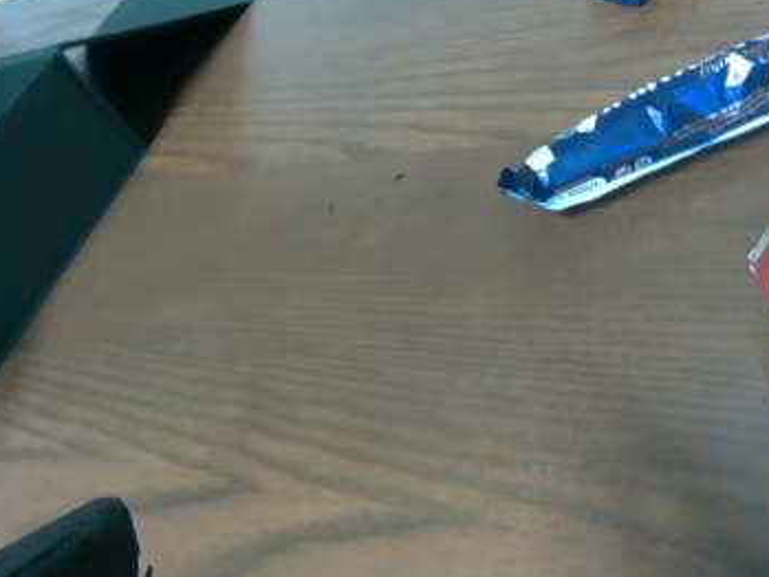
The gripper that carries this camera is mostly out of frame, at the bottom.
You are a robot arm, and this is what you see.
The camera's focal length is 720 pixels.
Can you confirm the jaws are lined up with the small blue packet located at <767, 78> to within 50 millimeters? no
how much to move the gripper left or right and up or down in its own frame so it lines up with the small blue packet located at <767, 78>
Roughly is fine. 111 millimeters right / 32 millimeters up
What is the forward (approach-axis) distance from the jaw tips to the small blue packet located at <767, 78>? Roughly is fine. 211 millimeters
